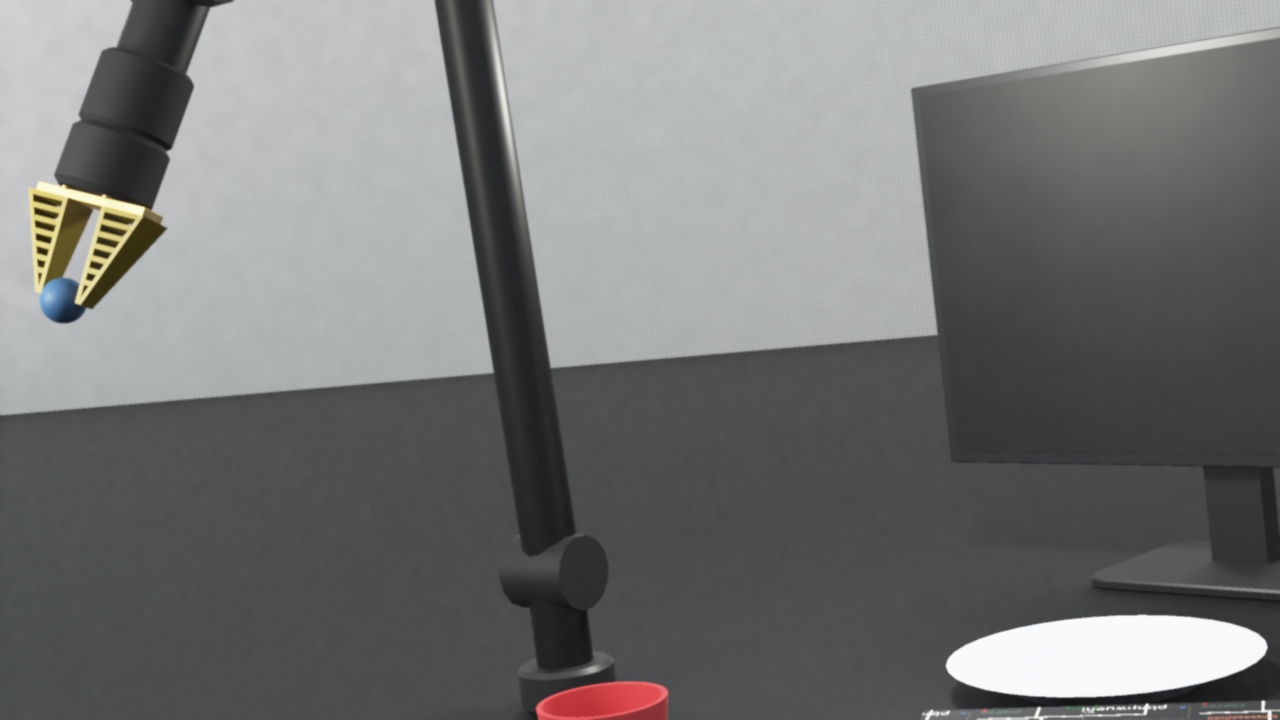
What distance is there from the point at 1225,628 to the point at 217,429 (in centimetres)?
338.1

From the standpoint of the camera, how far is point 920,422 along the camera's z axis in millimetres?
3054

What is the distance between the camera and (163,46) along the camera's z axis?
3.916 ft

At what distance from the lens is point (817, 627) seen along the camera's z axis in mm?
1702

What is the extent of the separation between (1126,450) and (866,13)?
10.099ft

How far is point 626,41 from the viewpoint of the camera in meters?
4.965

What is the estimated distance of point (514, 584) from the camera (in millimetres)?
1517

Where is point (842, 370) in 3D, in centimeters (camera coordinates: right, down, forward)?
(43.6, 2.3, 409.1)

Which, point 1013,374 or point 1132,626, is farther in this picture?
point 1013,374

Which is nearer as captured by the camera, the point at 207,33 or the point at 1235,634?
the point at 1235,634

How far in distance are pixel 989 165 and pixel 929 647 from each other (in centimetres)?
50.7

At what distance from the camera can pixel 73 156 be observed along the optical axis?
3.861 ft

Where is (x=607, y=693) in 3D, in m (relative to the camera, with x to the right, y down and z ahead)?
(-0.020, 0.208, 1.185)

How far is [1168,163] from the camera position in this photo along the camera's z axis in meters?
1.696

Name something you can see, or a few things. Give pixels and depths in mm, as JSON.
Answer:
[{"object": "plate", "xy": [1106, 659], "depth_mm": 1459}]

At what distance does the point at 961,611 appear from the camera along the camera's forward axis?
1696mm

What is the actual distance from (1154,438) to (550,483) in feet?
1.959

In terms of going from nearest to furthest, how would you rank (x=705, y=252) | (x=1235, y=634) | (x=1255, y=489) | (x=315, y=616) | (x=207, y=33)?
1. (x=1235, y=634)
2. (x=1255, y=489)
3. (x=315, y=616)
4. (x=705, y=252)
5. (x=207, y=33)
